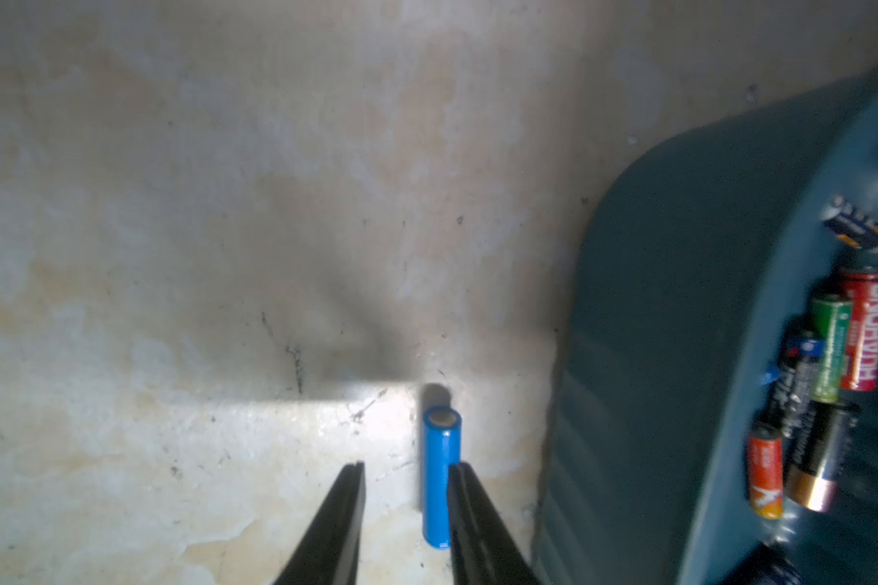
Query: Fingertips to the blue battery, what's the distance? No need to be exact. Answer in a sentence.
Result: The fingertips are 2 cm from the blue battery.
